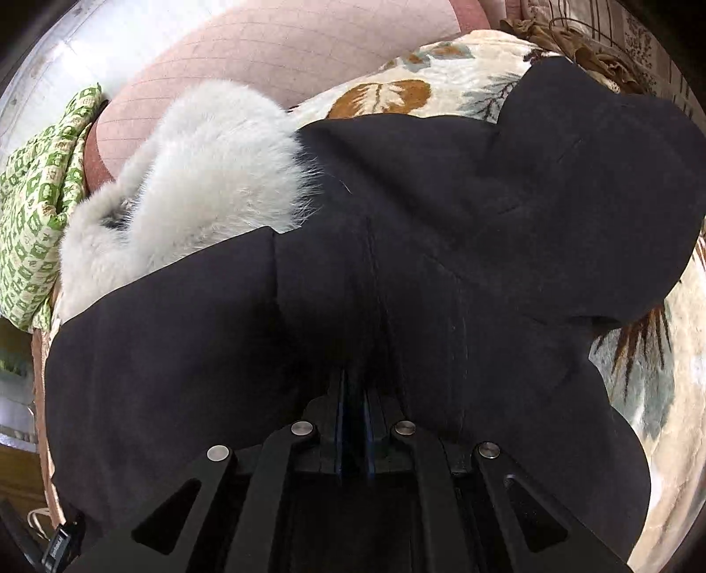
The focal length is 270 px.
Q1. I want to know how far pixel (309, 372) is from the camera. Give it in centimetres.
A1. Its depth is about 12.2 centimetres.

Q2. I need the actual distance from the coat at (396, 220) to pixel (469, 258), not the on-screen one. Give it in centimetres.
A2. 4.2 centimetres

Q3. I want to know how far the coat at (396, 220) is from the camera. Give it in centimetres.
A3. Maybe 13.6 centimetres.

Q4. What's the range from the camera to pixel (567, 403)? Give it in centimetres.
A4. Around 9.3 centimetres.

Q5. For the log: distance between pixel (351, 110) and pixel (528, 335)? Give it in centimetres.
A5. ~25.3 centimetres

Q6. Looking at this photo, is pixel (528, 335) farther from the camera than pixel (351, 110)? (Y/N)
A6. N

